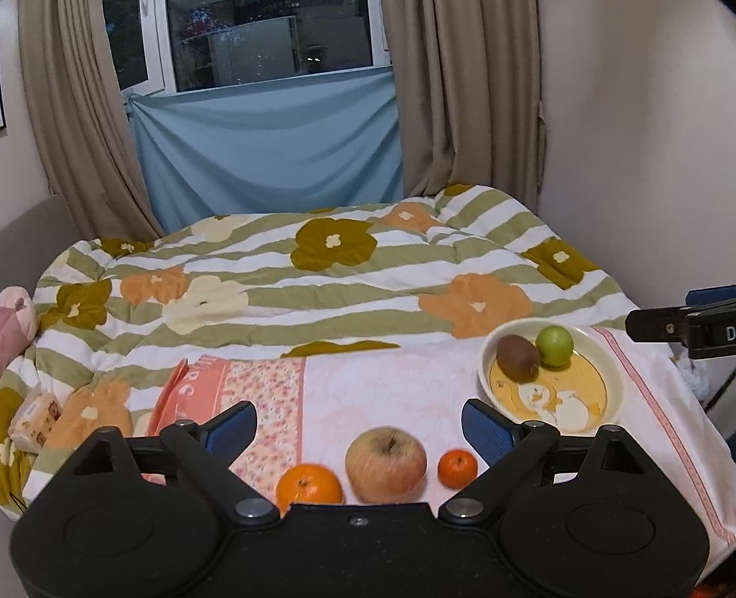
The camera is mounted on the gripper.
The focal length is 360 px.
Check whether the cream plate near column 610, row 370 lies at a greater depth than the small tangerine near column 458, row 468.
yes
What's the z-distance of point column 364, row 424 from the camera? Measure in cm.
The camera is 37.5 cm from point column 364, row 424.
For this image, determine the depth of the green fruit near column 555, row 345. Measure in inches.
Approximately 15.6 in.
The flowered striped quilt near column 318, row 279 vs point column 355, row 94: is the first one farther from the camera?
no
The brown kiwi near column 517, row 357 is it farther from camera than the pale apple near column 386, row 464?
yes
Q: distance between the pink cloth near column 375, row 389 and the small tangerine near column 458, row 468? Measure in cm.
Approximately 15.0 cm.
